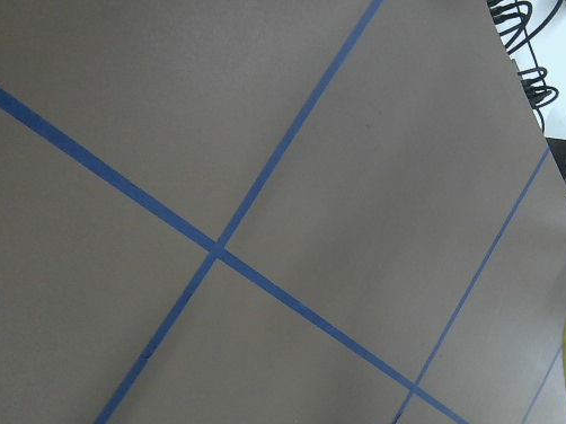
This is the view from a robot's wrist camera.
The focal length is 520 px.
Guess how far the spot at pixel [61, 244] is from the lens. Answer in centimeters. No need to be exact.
Roughly 37 cm from the viewpoint.
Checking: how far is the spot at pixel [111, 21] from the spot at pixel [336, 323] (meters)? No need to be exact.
It's about 0.37 m.
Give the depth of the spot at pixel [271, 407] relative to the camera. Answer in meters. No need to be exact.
It's roughly 0.54 m from the lens.
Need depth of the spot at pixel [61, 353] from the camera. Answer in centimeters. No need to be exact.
It's 38 cm away.
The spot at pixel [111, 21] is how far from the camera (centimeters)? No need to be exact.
35 cm.
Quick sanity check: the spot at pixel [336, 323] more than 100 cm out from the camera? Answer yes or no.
No.
